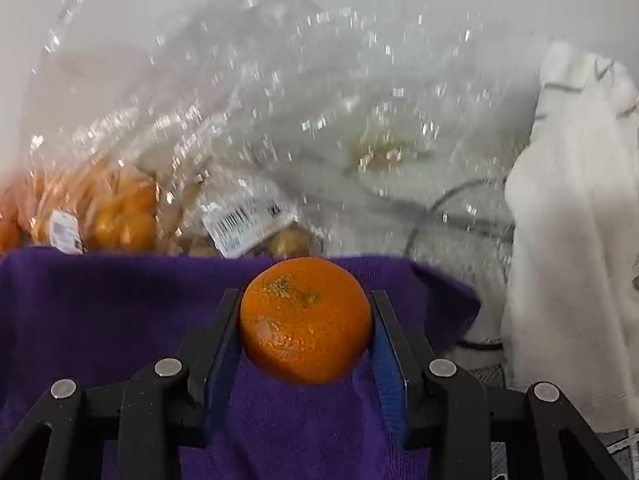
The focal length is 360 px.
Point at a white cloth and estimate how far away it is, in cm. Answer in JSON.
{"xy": [602, 200], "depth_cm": 12.5}
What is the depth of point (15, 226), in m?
0.305
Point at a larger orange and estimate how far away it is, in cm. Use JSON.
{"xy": [305, 315], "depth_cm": 9.8}
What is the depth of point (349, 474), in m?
0.140
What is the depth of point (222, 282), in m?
0.207
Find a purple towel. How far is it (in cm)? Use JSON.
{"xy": [302, 478], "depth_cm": 14.2}
